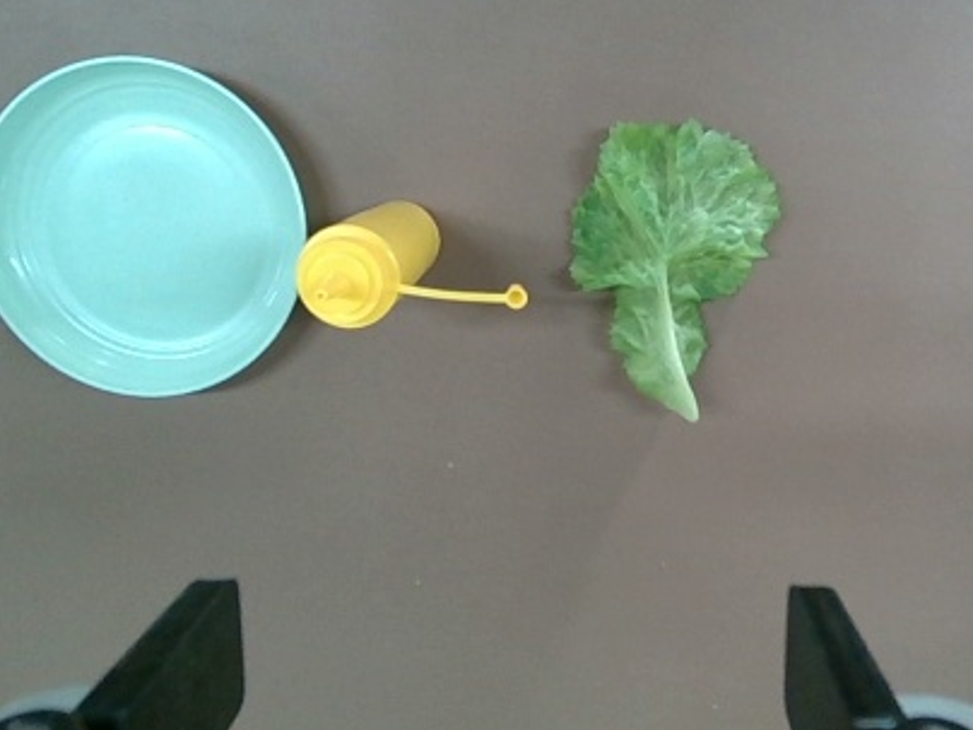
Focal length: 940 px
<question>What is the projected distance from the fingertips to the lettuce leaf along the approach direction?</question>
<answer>384 mm</answer>
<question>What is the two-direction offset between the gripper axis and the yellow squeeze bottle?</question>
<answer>83 mm to the left; 33 mm up</answer>
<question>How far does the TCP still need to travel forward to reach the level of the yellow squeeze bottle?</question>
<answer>257 mm</answer>
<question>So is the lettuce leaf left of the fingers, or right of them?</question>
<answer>right</answer>
